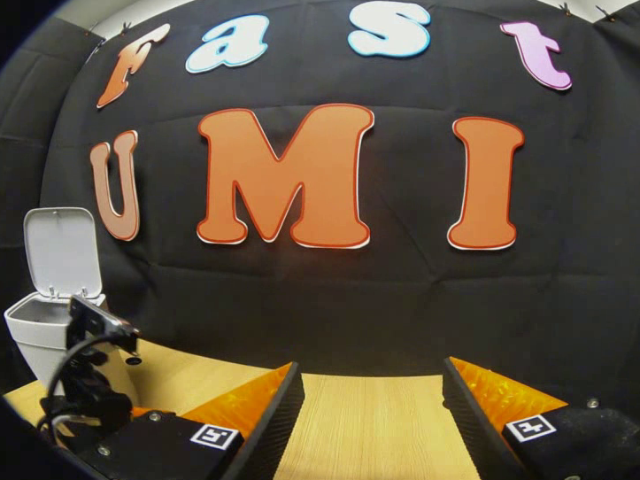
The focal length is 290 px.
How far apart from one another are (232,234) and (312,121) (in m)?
0.285

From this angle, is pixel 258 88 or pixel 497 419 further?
pixel 258 88

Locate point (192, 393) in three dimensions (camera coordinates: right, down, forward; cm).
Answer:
(-29.8, 37.8, 49.3)

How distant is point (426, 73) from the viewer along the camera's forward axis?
16.93 inches

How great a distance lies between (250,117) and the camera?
0.494m

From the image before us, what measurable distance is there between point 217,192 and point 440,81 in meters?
0.501

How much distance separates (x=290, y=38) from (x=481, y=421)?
71.4 centimetres

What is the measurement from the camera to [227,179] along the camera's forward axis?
0.520 meters

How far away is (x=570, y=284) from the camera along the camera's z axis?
1.443 feet

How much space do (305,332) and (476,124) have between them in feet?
1.931

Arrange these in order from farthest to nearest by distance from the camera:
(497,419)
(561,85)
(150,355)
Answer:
(150,355) > (561,85) > (497,419)

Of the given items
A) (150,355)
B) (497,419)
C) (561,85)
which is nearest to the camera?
(497,419)

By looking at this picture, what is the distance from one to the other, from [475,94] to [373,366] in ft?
2.281

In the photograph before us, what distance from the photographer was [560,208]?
42.3 centimetres

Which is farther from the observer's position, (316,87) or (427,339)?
(427,339)

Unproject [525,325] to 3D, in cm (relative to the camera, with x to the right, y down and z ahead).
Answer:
(45.5, 22.5, 48.6)

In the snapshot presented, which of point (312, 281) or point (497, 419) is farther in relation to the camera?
point (312, 281)

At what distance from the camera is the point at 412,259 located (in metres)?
0.495

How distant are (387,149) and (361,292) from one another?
1.007ft

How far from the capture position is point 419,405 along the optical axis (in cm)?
45.7

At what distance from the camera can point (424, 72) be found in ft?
1.412

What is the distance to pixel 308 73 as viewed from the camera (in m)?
0.470

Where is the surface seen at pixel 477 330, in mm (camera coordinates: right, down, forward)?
(334, 227, 511)
